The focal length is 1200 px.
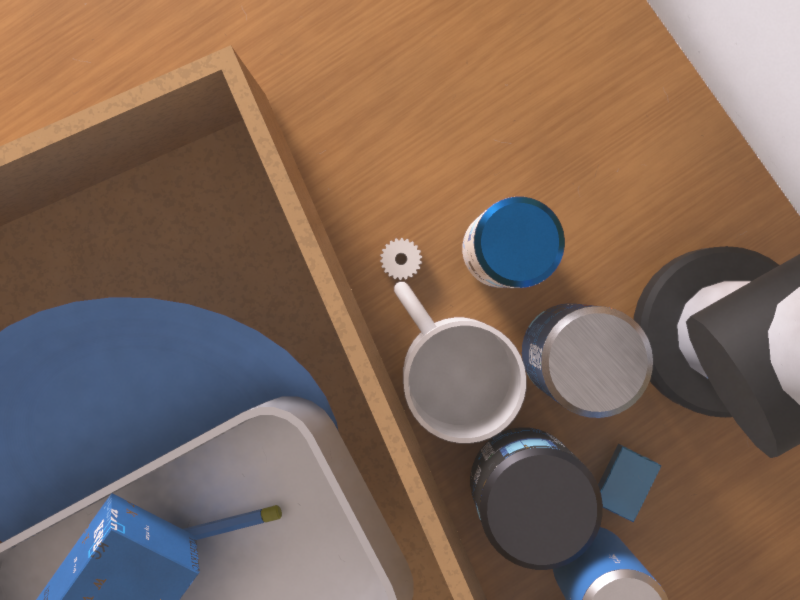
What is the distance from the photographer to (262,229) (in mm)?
820

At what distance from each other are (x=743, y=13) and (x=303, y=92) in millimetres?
463

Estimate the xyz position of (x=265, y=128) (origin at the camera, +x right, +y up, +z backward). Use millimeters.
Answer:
(-73, 94, -652)

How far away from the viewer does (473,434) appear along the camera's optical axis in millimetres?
763

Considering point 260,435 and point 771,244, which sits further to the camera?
point 771,244

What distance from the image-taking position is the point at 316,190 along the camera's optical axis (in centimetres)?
82.3

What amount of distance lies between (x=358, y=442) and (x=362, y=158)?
0.641 feet

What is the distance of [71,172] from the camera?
2.452ft

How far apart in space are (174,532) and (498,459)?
19.9cm

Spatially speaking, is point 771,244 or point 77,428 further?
point 771,244

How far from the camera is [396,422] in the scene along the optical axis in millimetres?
657

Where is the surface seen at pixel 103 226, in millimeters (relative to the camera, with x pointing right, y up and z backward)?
(-203, 50, -820)

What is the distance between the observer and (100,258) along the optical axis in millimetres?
820

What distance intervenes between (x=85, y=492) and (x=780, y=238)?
49.2cm

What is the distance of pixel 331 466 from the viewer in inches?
25.53

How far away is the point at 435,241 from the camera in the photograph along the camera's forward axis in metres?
0.82

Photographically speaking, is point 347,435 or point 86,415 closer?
point 86,415
